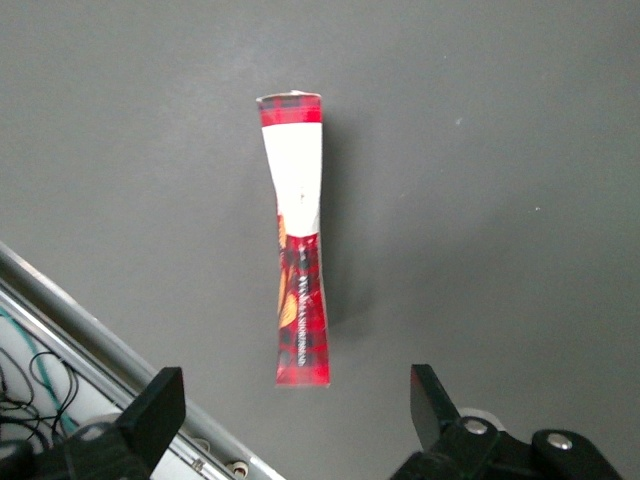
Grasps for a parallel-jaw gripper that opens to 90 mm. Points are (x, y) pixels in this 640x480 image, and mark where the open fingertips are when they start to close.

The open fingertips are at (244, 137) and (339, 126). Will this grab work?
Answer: No

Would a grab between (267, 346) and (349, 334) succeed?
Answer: No

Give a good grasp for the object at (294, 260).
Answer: [[267, 249], [335, 246]]

